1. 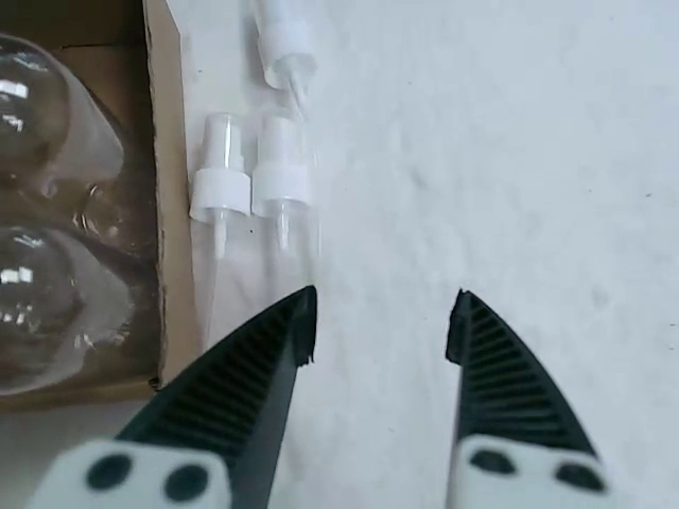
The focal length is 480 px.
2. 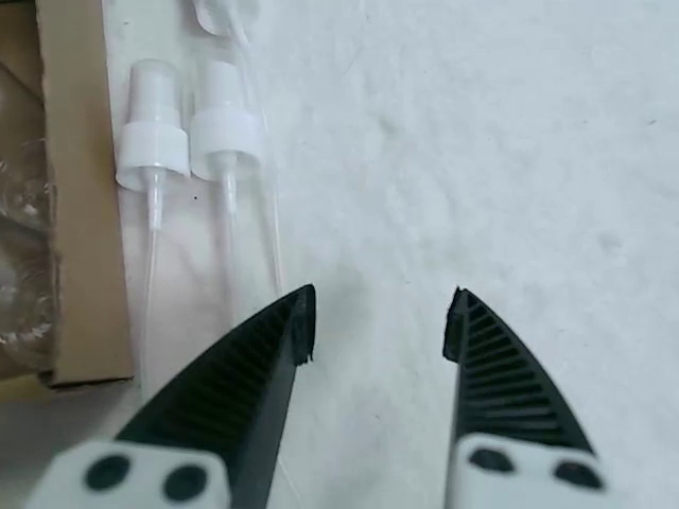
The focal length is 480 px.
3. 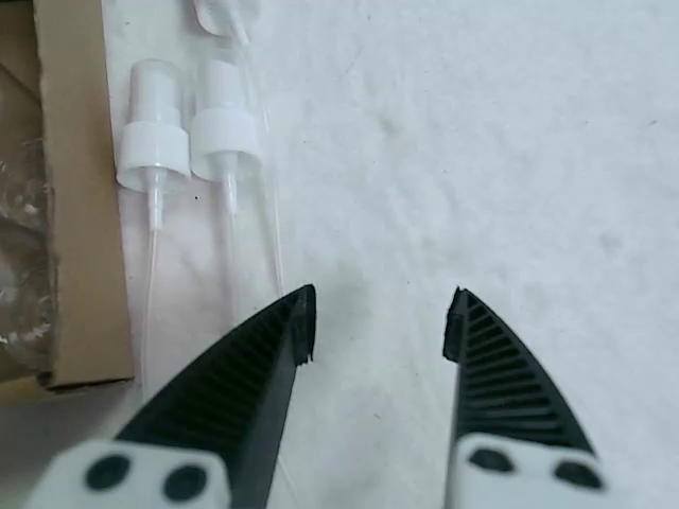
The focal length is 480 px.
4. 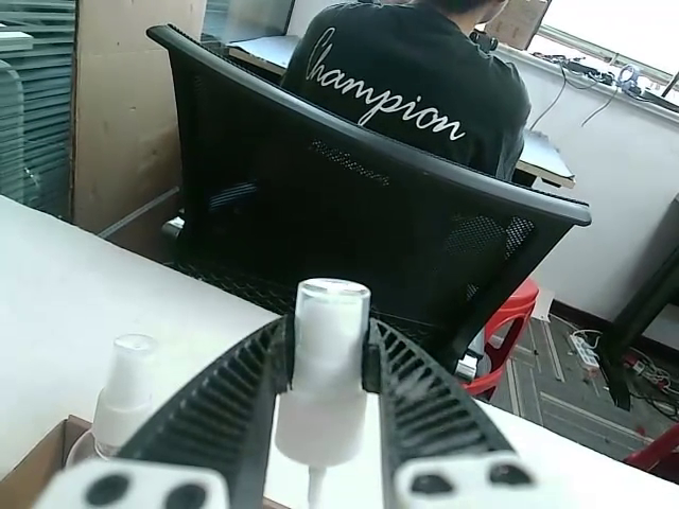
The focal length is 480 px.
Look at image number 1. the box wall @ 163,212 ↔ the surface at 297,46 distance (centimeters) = 9.4
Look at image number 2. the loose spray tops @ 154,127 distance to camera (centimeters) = 16.2
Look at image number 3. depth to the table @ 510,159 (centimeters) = 18.2
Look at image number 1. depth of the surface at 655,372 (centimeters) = 20.3
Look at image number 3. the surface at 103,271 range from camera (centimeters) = 15.0
